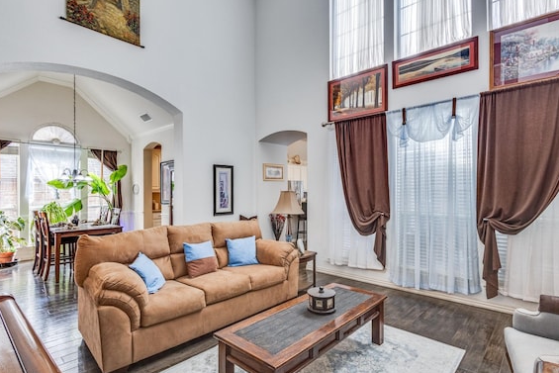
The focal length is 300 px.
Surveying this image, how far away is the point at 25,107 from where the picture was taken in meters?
6.55

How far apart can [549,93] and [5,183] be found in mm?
9224

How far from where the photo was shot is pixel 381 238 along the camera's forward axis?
4.42m

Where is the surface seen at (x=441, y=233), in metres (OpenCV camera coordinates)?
(2.09, 0.62, 3.96)

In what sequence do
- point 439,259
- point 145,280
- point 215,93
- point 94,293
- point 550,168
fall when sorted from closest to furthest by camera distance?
point 94,293 < point 145,280 < point 550,168 < point 439,259 < point 215,93

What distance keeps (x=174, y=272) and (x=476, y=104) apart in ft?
13.2

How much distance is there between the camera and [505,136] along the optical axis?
3477 mm

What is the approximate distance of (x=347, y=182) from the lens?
4749 millimetres

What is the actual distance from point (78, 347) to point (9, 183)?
5712mm

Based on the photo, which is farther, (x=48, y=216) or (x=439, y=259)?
(x=48, y=216)

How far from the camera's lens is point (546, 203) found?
3.21 m

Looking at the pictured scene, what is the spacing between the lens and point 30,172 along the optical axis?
21.7ft

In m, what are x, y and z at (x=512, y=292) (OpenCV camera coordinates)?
(2.60, 1.19, 3.45)

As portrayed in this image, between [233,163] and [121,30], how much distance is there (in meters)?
2.72

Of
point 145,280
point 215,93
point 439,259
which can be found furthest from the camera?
point 215,93

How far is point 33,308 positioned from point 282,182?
4633 mm

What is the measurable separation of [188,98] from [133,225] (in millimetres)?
4677

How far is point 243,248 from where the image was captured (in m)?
3.77

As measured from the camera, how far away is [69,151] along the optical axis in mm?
7226

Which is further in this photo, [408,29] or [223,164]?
[223,164]

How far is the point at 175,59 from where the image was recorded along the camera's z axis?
195 inches

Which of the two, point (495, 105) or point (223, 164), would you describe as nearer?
point (495, 105)

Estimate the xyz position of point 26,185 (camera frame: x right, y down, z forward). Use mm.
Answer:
(-5634, -20, 6573)
